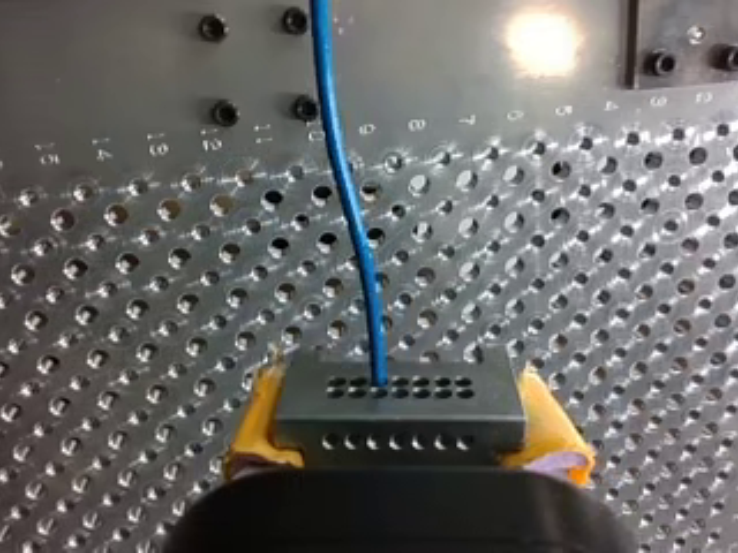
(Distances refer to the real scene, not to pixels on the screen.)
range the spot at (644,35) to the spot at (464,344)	0.146m
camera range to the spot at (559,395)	0.327m
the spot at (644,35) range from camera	0.271m
